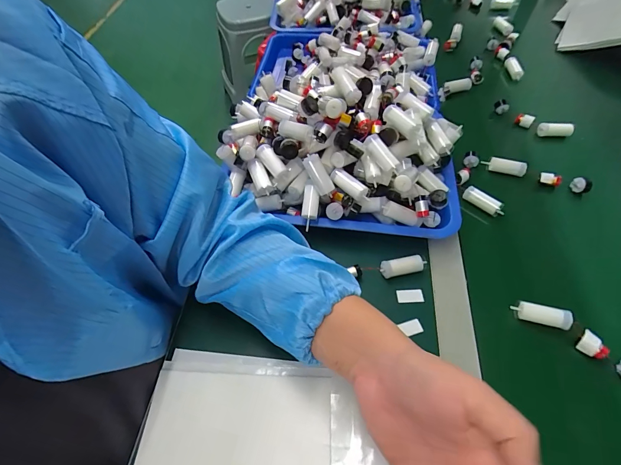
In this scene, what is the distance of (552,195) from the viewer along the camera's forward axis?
51.7cm

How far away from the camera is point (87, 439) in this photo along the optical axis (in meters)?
0.268

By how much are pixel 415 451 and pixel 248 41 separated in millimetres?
1847

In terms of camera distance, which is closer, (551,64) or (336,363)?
(336,363)

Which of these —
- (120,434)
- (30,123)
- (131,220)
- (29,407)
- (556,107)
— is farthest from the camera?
(556,107)

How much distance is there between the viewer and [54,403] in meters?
0.231

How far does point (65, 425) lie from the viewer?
244 millimetres

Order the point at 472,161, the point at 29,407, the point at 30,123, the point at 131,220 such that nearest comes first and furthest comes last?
the point at 30,123, the point at 29,407, the point at 131,220, the point at 472,161

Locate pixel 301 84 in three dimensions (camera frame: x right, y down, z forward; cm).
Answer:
(-1.2, -20.2, 46.3)

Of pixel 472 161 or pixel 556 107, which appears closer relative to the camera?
pixel 472 161

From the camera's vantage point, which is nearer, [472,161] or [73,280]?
[73,280]

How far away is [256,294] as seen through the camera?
313 millimetres

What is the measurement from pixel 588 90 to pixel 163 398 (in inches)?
38.77

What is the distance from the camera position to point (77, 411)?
0.253 m

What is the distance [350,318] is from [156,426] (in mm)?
222

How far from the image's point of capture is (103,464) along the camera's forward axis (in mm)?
288

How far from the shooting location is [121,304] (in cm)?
25.5

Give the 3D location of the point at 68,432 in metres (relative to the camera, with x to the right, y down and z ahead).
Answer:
(-0.177, 0.146, 0.248)

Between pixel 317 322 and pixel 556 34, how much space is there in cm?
95.7

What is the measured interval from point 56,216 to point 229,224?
0.147 m

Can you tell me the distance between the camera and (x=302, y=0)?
81.7 centimetres

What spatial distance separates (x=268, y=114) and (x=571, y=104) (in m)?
0.665

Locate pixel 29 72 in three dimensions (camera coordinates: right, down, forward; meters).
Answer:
(-0.152, -0.087, 0.184)
